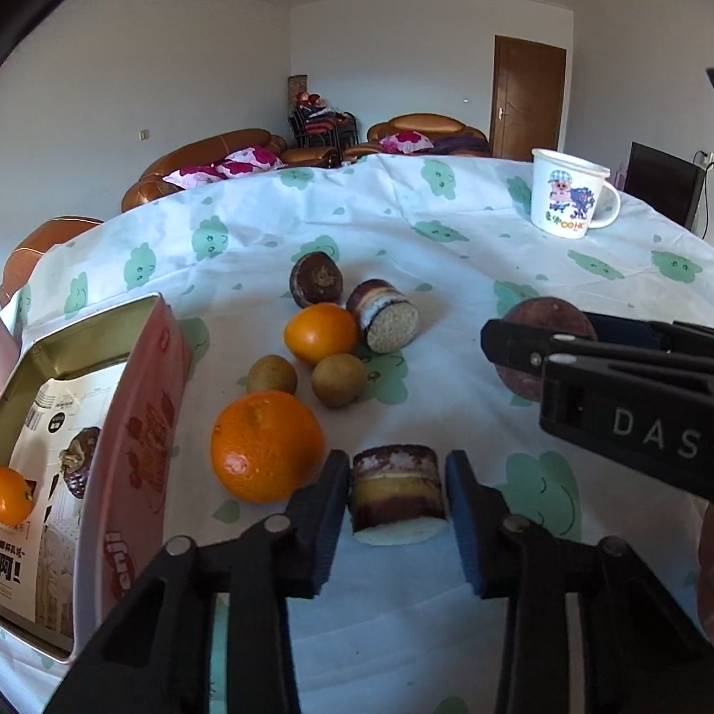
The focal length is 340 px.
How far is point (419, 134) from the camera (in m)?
2.868
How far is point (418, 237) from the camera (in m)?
0.298
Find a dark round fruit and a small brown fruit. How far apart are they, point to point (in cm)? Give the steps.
Dark round fruit: at (316, 278), depth ≈ 21.2 cm
Small brown fruit: at (340, 375), depth ≈ 15.5 cm
Difference in the image plane ≈ 7.0 cm
Depth difference = 21.2 - 15.5 = 5.7 cm
Distance = sqrt(difference in the image plane^2 + depth difference^2) = sqrt(7.0^2 + 5.7^2) = 9.0 cm
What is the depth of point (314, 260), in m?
0.213
